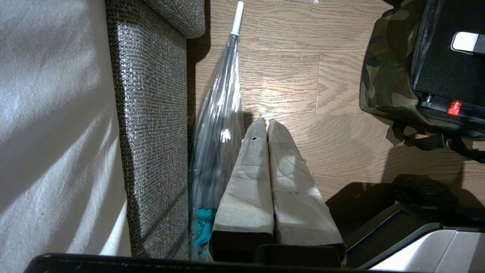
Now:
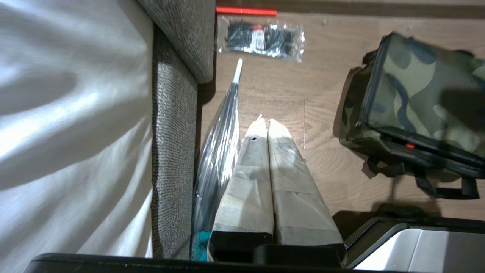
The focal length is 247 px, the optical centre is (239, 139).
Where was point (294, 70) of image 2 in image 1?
[308, 15]
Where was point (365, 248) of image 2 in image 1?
[385, 246]
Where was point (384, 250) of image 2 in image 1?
[408, 251]
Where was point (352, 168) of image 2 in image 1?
[370, 136]
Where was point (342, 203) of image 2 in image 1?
[355, 174]
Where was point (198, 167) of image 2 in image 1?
[194, 136]
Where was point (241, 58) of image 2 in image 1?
[241, 0]
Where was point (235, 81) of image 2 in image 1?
[235, 32]
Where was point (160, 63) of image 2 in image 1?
[119, 25]
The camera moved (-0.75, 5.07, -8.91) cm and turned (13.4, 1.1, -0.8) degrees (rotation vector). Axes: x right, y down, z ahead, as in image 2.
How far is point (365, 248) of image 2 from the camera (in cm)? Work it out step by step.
Same point in image 1: (385, 246)
Lens distortion: small
With the camera's turn undone = (385, 246) rotated by (-13.4, -1.1, 0.8) degrees = (397, 324)
Shift in y = 324 - 248 = 76 px
Pixels from centre = 324 - 139 = 185 px
Depth = (focal length * move down - pixels from centre * move ahead) / shift = (247 * 5.07 - 185 * (-8.91)) / 76 = (1252.29 - (-1648.35)) / 76 = 2900.64 / 76 = 38.2 cm
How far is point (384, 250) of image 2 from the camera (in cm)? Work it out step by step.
Same point in image 1: (408, 251)
Lens distortion: small
With the camera's turn undone = (408, 251) rotated by (-13.4, -1.1, 0.8) degrees = (424, 331)
Shift in y = 331 - 250 = 81 px
Pixels from centre = 331 - 139 = 192 px
Depth = (focal length * move down - pixels from centre * move ahead) / shift = (247 * 5.07 - 192 * (-8.91)) / 81 = (1252.29 - (-1710.72)) / 81 = 2963.01 / 81 = 36.6 cm
